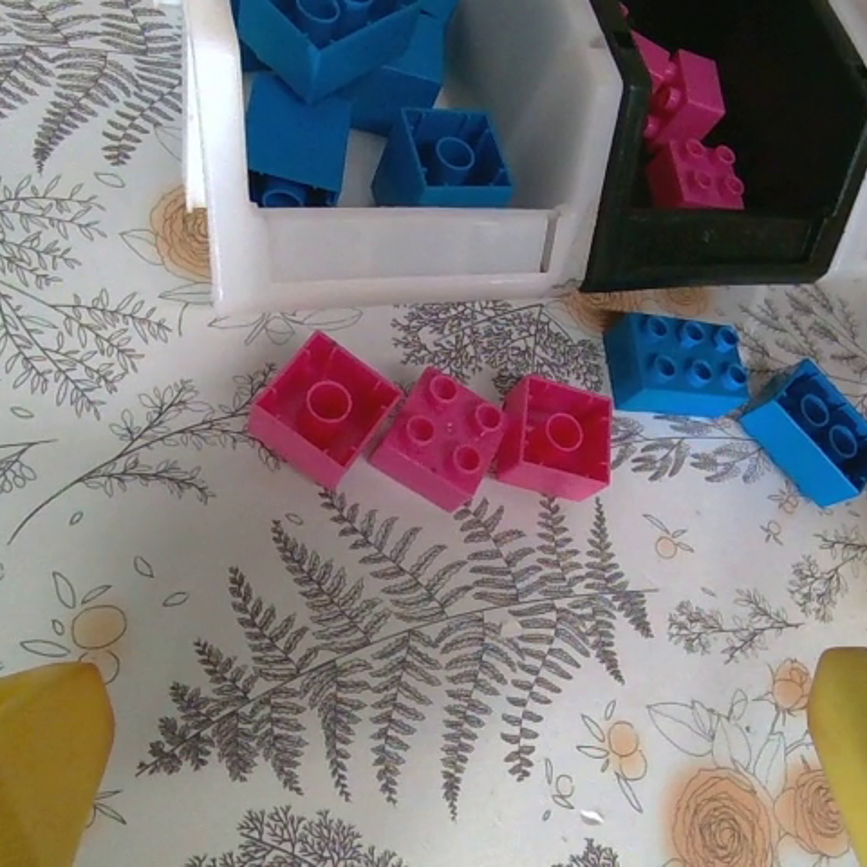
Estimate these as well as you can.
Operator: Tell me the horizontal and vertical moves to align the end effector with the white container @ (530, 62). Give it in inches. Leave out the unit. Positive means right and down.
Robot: (1.0, -3.2)
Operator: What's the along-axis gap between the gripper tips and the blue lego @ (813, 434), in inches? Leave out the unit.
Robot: 6.9
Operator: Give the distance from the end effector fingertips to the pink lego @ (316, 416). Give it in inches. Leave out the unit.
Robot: 4.6
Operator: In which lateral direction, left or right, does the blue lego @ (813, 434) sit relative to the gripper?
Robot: right
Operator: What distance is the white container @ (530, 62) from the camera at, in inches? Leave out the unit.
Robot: 9.2
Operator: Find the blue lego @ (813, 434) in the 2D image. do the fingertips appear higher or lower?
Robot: lower
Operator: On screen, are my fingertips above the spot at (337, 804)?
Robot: yes
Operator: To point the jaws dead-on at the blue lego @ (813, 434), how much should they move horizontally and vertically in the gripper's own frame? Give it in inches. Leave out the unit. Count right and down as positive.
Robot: (5.5, 1.8)
